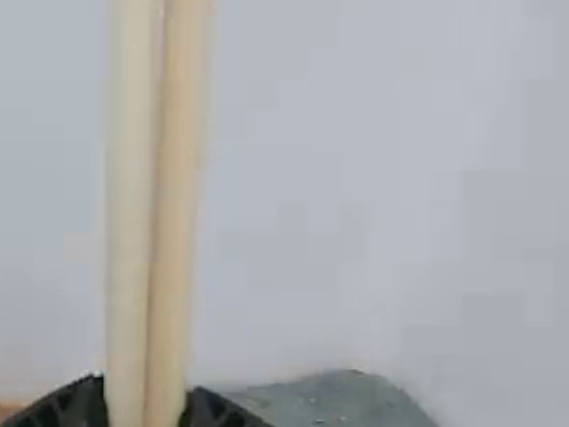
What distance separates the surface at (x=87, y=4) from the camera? 17.2 inches
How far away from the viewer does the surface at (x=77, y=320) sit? 20.6 inches
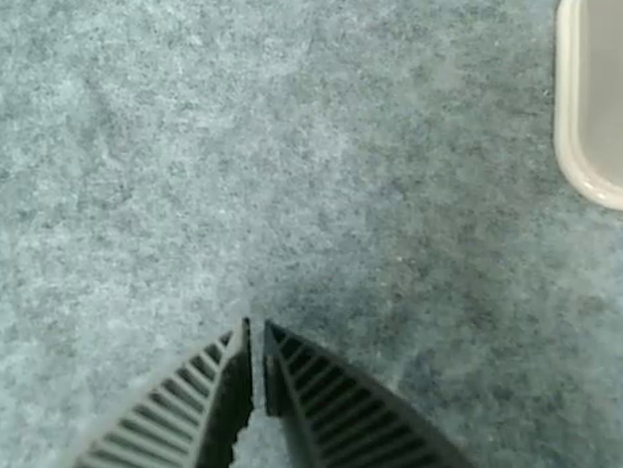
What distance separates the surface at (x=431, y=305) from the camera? 5.5 inches
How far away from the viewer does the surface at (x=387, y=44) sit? 6.1 inches
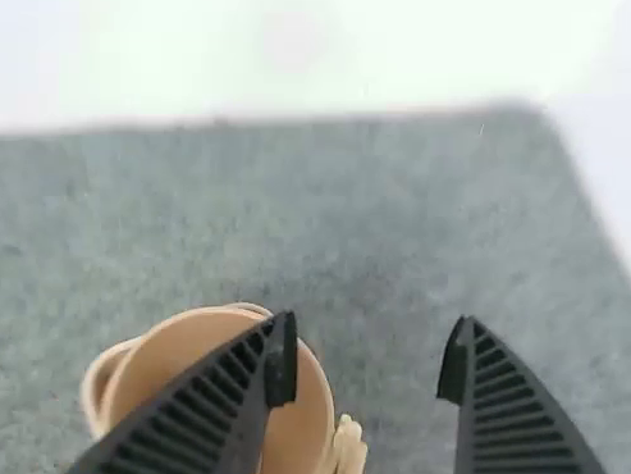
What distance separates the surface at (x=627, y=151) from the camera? 19.6 inches
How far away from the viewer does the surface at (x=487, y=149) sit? 20.3 inches
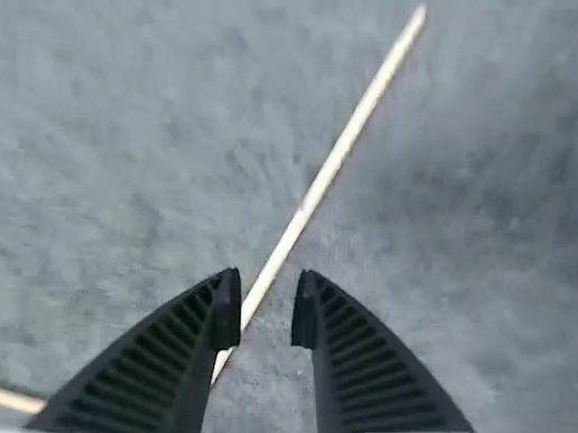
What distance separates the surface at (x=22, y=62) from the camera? 9.1 inches
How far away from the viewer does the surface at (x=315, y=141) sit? 8.3 inches
